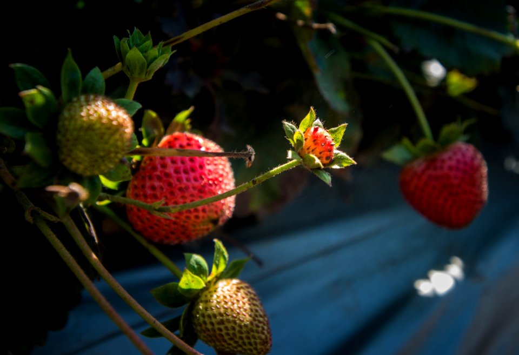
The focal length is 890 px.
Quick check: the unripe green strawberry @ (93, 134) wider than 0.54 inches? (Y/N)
Y
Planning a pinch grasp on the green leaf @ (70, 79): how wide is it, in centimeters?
about 0.7 centimeters
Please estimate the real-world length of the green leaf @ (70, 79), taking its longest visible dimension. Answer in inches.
about 0.6 inches
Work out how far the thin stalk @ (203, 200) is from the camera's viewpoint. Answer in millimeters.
about 285 millimeters
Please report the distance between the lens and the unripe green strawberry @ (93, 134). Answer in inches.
about 10.5 inches
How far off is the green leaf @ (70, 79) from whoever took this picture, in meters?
about 0.283 meters
